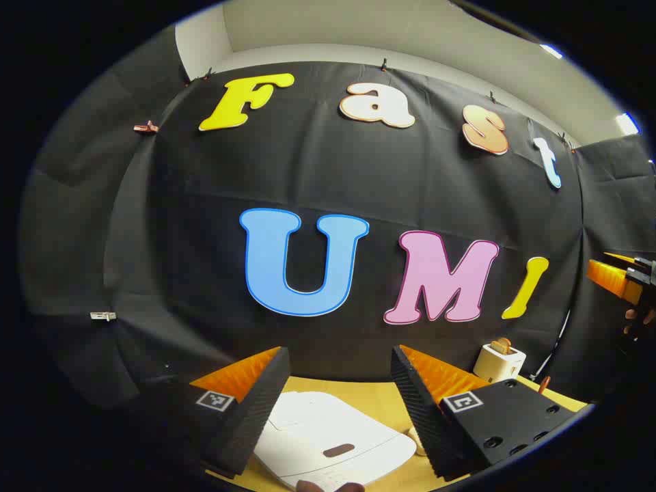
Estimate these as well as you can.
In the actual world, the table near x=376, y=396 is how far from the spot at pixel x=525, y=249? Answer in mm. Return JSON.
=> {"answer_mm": 763}
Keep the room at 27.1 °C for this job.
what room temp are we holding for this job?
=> 27.1 °C
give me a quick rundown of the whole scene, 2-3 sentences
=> Fisheye view of a wooden-looking tabletop in front of a black cloth backdrop, with colourful cutout letters reading "Fast UMI". Two gripper fingers with orange parts reach in from the bottom over a white board, and a small cream toaster-like item with bread-like slices sits to the right. Another orange-tipped device shows at the right edge.
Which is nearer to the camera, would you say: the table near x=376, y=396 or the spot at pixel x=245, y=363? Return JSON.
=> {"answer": "spot at pixel x=245, y=363"}
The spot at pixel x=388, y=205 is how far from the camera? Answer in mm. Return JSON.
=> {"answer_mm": 547}
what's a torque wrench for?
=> Tightening fasteners to a set torque
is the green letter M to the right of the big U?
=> There's an M right of the U, but it's pink, not green.
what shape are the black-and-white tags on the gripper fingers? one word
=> Square
